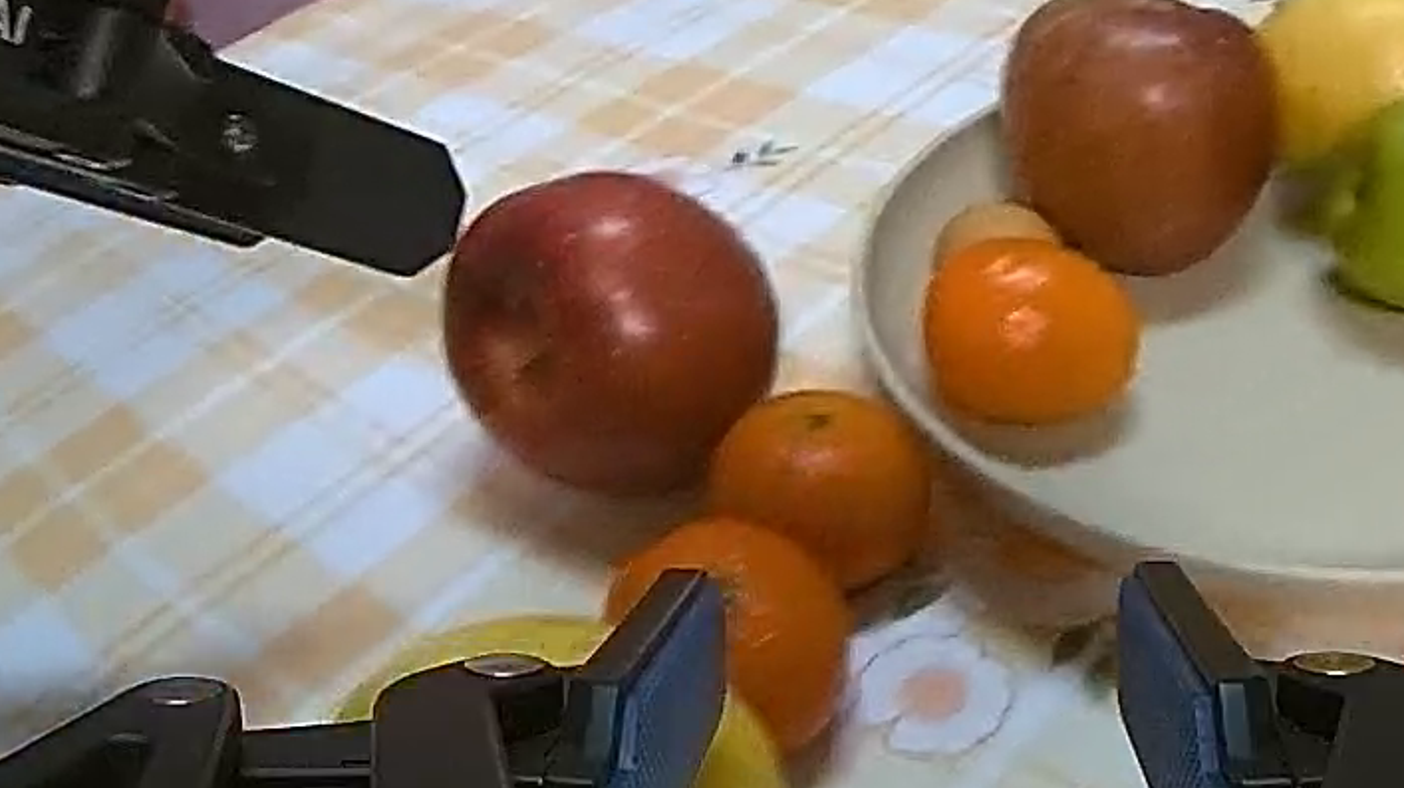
If the robot picked up the tangerine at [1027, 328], it would carry it to the beige plate at [1291, 435] by moving it to the right in the frame.
As the camera sees it, getting the tangerine at [1027, 328] to the red apple at [608, 308] takes a move of 7.5 cm to the left, 0.4 cm up and 1.5 cm back.
Considering only the image's vertical axis, the way the beige plate at [1291, 435] lies from the red apple is down.
